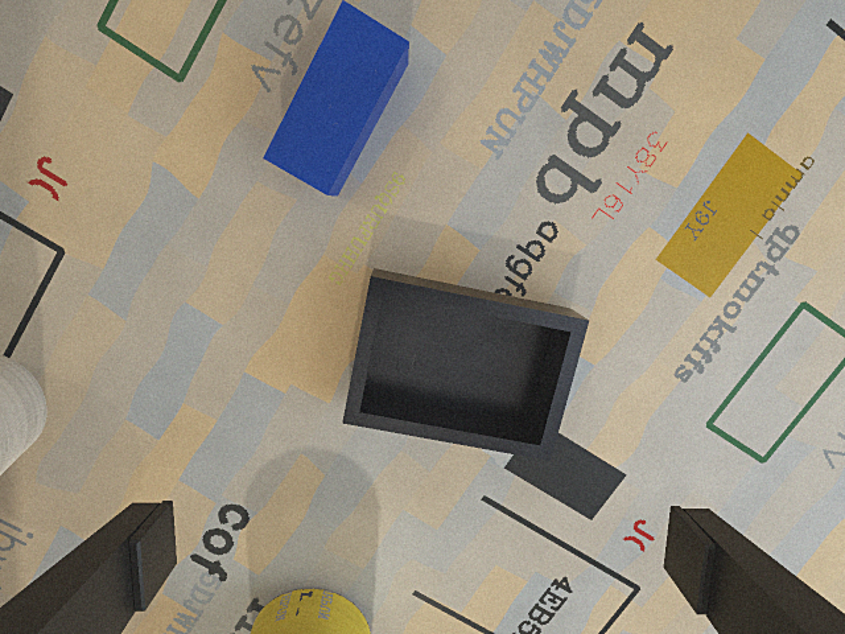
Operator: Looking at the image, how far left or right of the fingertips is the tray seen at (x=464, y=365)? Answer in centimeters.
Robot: 2.7 cm to the right
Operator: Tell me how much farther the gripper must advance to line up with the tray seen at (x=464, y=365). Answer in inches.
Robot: 7.3 in
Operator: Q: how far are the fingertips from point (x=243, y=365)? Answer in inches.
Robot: 8.3 in
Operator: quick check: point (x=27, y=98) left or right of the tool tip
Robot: left
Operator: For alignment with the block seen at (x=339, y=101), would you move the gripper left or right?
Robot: left
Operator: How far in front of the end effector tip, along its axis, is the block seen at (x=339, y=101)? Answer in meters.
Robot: 0.145 m
